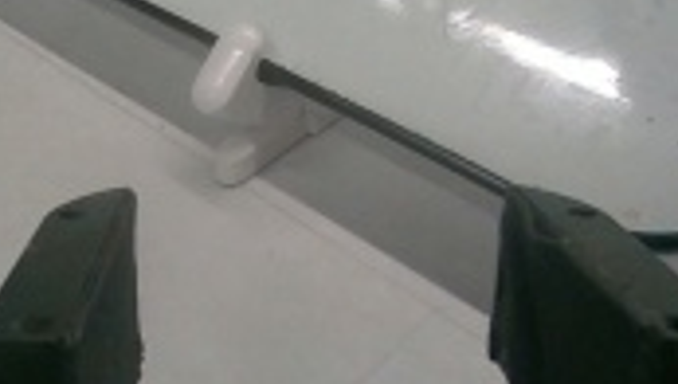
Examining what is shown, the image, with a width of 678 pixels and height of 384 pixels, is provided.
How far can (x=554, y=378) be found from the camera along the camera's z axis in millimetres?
90

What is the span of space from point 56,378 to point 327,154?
155 millimetres

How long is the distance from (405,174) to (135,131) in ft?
0.252

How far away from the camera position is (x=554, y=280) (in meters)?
0.090

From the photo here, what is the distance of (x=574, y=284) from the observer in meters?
0.087

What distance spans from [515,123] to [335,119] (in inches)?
2.71

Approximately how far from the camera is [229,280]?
0.638ft

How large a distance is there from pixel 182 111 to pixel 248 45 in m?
0.049

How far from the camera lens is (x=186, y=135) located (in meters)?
0.231

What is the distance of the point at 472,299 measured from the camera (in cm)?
18.6

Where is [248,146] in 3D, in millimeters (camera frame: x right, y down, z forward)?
(-23, -11, 212)

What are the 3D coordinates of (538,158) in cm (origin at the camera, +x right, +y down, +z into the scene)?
(3.7, -0.6, 16.6)

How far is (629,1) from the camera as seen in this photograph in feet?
0.533

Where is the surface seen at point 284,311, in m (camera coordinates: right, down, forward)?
(-0.013, 0.026, 0.187)

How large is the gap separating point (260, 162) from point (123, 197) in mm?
116

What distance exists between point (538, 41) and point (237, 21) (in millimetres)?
74

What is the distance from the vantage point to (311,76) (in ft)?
0.632

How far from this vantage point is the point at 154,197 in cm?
21.4
